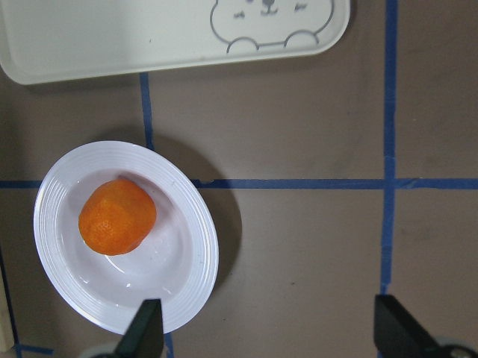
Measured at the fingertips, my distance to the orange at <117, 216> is 217 mm.
